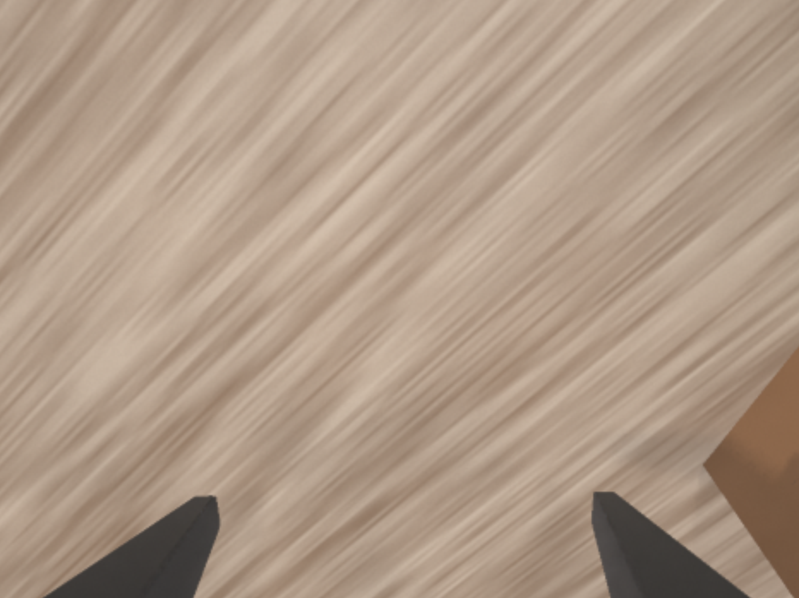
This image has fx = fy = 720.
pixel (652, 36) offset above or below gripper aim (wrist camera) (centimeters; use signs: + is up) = +9.5
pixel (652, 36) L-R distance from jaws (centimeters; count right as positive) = +5.7
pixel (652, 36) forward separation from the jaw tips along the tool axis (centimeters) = 5.5
